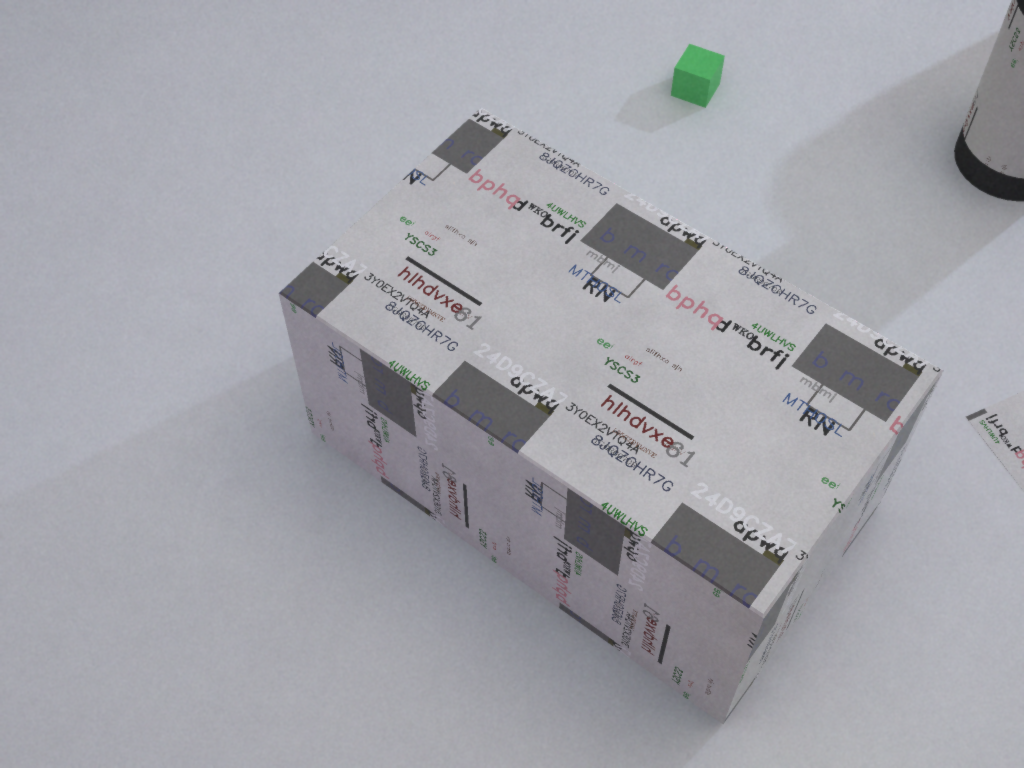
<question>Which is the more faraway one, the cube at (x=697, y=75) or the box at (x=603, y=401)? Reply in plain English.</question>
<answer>Between the cube at (x=697, y=75) and the box at (x=603, y=401), the object deeper in the scene is the cube.</answer>
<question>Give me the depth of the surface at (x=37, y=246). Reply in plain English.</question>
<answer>The depth at the surface at (x=37, y=246) is 0.591 m.</answer>
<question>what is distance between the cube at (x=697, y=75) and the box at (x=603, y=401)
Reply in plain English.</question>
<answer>As the crow flies, the cube at (x=697, y=75) to the box at (x=603, y=401) is 0.244 m.</answer>
